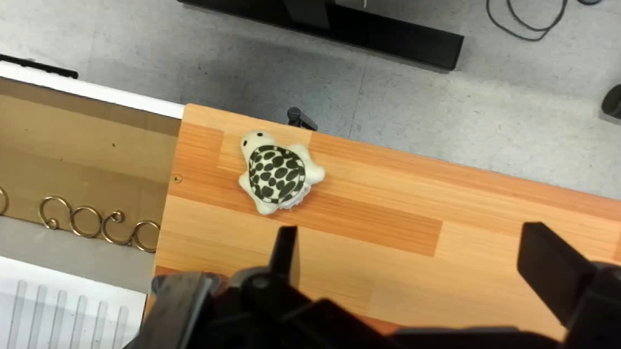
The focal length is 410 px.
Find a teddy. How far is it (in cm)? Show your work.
Pixel: (277, 174)
Edges: (246, 134), (300, 202)
Span in the image = sqrt((300 - 246)^2 + (202 - 134)^2) = 87 px
Real span ≈ 7.2 cm
Distance = focal length * real span / span in the image = 410 * 7.2 / 87 = 33.9 cm
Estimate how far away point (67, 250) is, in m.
0.41
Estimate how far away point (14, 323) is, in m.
0.35
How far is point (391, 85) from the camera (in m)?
0.93
